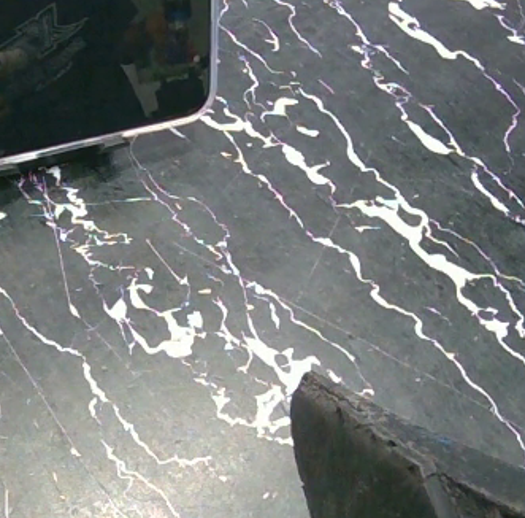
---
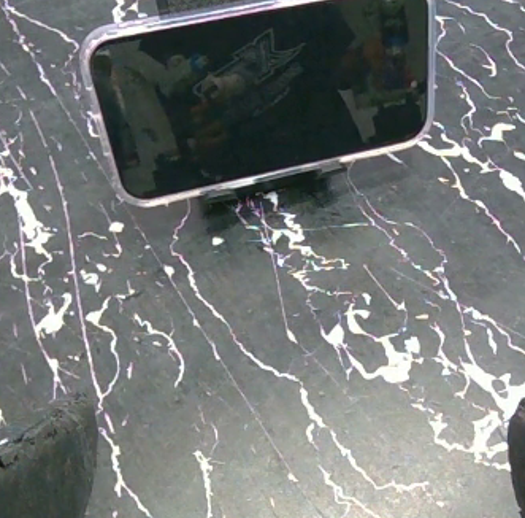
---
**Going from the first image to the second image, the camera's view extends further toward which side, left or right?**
Left.

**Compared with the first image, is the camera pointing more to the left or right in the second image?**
Left.

